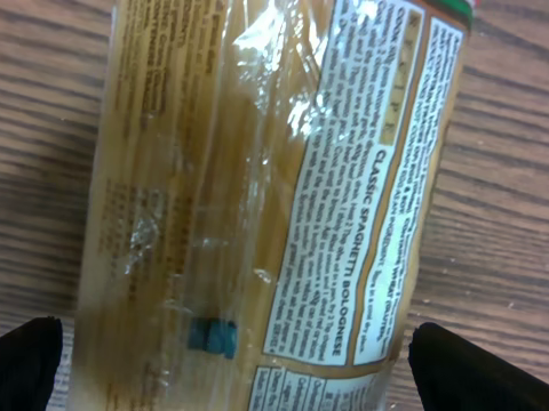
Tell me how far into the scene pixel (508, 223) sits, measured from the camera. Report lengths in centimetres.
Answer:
12.3 centimetres
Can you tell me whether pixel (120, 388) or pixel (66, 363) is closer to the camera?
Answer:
pixel (120, 388)
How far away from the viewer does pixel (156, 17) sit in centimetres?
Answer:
6.7 centimetres
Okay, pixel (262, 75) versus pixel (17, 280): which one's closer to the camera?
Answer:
pixel (262, 75)
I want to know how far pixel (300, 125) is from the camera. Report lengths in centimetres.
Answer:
7.0 centimetres
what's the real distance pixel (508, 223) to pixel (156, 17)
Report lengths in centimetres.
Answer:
11.7 centimetres
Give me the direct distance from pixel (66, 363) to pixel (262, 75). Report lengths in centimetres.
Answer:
10.3 centimetres
